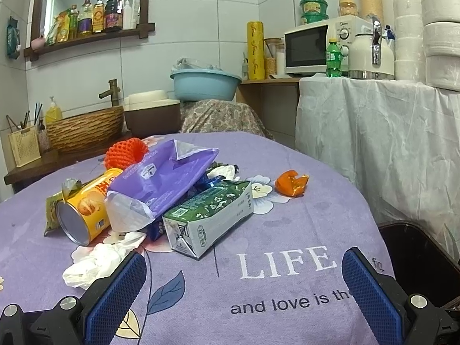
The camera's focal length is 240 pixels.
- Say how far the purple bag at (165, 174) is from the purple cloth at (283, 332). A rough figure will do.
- Just about 25 cm.
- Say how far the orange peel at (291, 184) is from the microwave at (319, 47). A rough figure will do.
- Just about 82 cm.
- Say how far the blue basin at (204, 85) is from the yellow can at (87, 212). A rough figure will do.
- Just about 88 cm.
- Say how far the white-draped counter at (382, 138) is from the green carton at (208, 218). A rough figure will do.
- Just about 60 cm.
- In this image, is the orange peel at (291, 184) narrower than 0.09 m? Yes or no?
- Yes.
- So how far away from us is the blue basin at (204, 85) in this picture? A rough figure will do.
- Looks like 100 cm.
